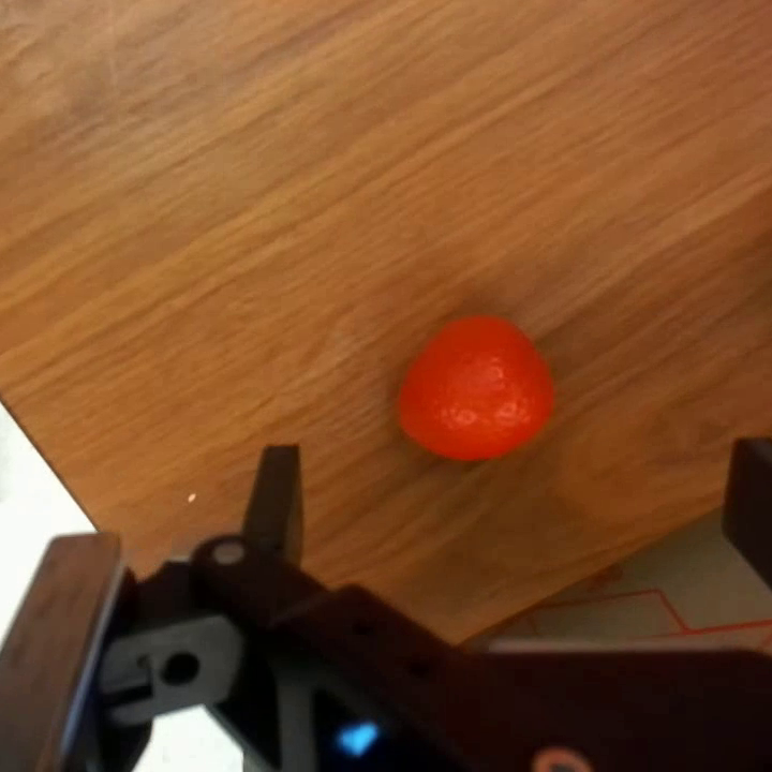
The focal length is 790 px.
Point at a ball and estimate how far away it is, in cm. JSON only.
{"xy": [477, 388], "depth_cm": 22.5}
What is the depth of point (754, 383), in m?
0.266
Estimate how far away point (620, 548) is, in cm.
28.3
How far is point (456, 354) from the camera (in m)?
0.230
